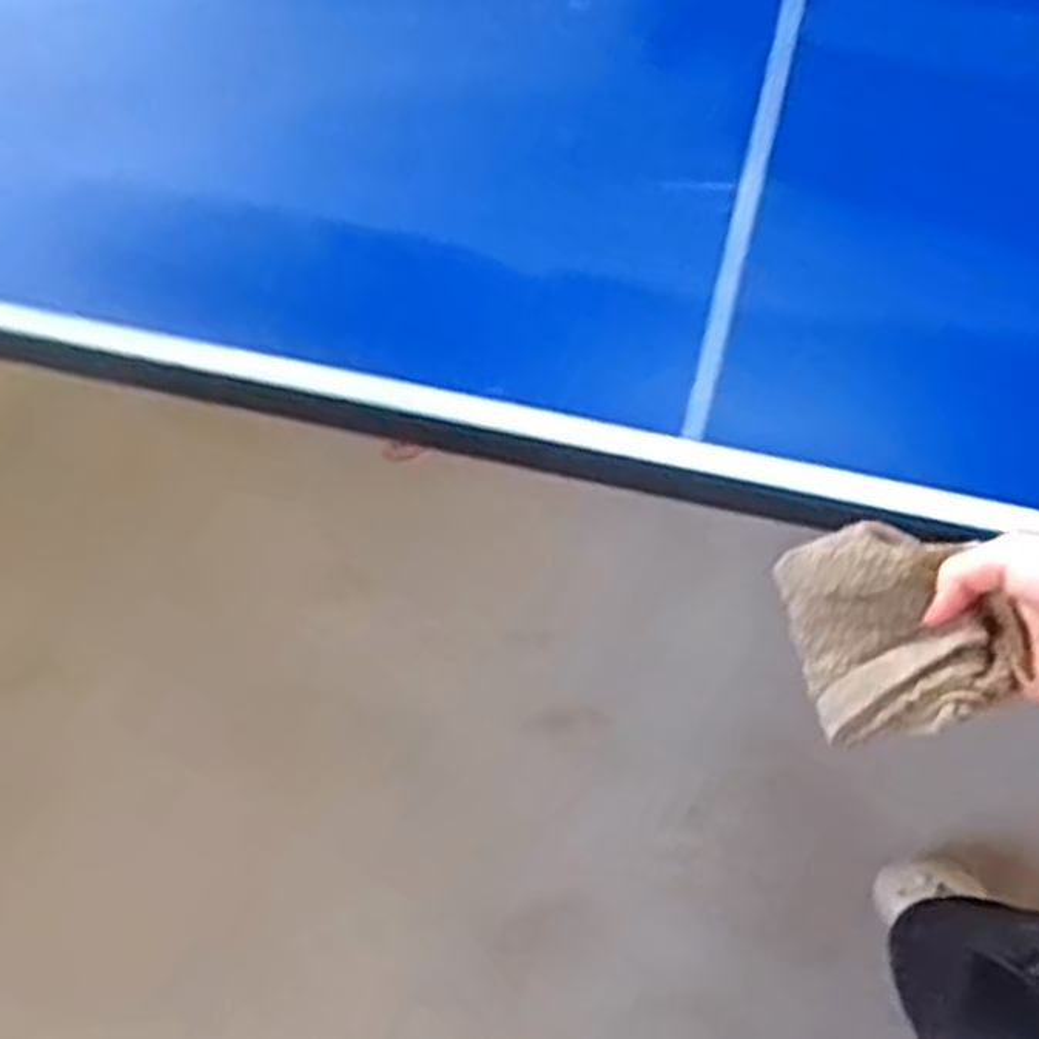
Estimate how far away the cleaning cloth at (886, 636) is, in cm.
51.7
